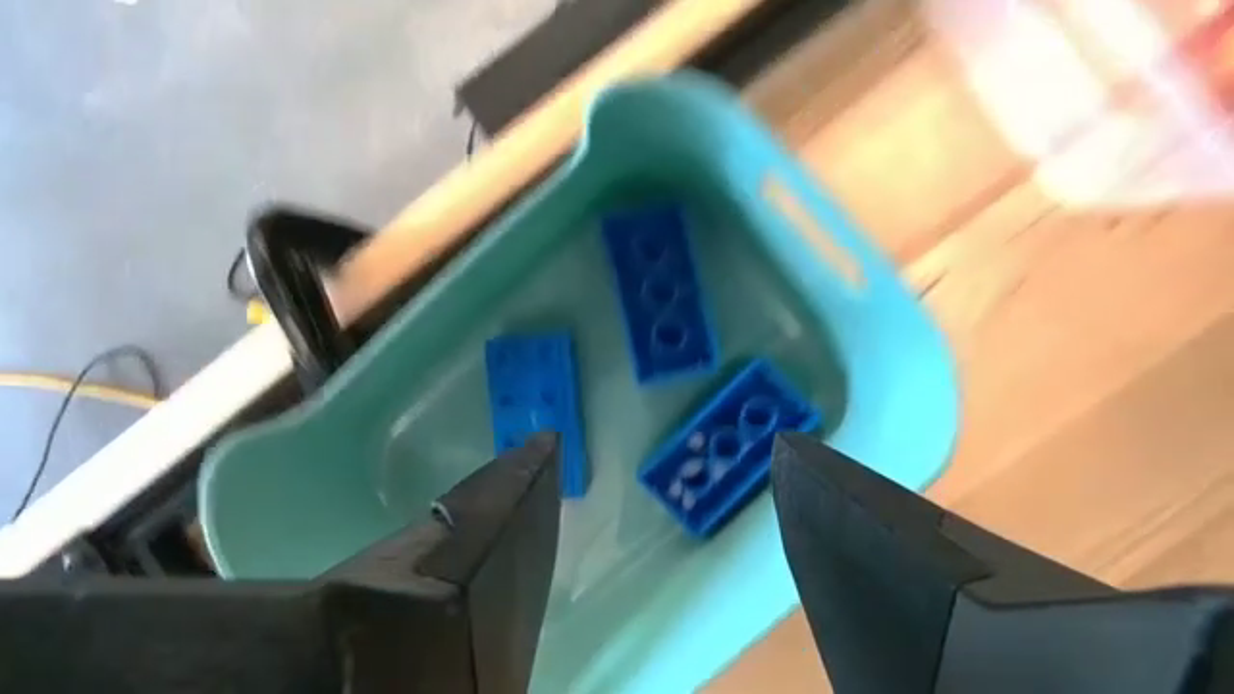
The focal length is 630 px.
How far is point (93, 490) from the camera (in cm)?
26.3
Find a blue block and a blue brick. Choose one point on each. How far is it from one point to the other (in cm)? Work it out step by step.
Blue block: pixel (704, 473), depth ~ 23.4 cm
Blue brick: pixel (670, 336), depth ~ 23.2 cm
Gap across the image ~ 5.3 cm
Depth gap = 23.4 - 23.2 = 0.2 cm
Straight-line distance = sqrt(gap across the image**2 + depth gap**2) = sqrt(5.3**2 + 0.2**2) = 5.3 cm
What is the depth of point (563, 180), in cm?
20.5
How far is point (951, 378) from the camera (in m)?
0.17
